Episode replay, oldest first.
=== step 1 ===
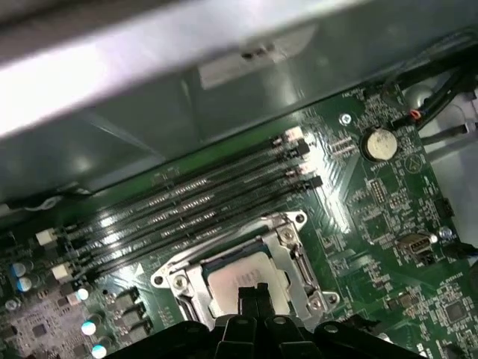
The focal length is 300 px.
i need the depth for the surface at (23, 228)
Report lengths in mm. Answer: ~172mm
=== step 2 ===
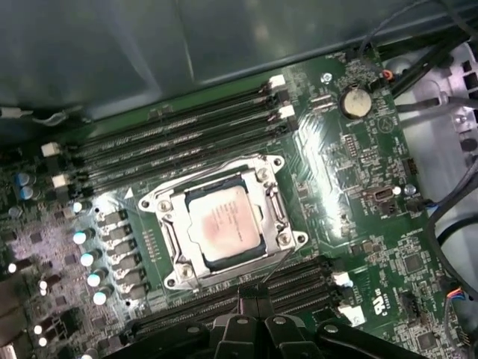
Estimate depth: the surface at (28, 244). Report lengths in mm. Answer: ~193mm
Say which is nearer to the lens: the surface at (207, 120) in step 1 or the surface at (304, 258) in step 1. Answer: the surface at (207, 120) in step 1
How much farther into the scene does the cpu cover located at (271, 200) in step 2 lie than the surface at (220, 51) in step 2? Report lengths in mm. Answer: ~40mm
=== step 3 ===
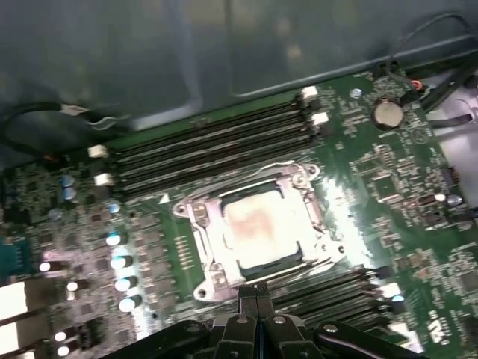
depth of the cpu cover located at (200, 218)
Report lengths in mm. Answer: ~194mm
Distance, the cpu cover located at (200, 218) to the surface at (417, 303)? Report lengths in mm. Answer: ~149mm
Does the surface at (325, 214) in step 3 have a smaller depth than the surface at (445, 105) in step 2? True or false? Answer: true
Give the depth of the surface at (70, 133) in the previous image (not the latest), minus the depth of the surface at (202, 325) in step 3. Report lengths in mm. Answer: 89mm
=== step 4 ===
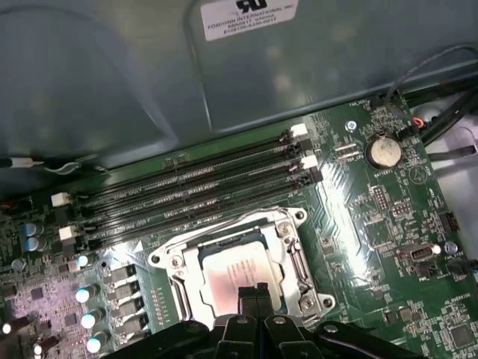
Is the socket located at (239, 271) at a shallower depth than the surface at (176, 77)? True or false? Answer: false
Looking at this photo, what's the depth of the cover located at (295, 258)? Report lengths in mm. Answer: ~180mm
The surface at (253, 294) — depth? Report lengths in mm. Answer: ~143mm
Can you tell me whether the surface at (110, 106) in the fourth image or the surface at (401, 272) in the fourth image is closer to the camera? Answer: the surface at (110, 106) in the fourth image
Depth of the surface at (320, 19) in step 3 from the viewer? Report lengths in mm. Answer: ~158mm
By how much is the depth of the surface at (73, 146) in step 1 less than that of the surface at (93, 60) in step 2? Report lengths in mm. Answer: 40mm
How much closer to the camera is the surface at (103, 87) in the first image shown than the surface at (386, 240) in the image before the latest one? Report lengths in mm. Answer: 163mm
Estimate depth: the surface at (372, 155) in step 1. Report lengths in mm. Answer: ~185mm
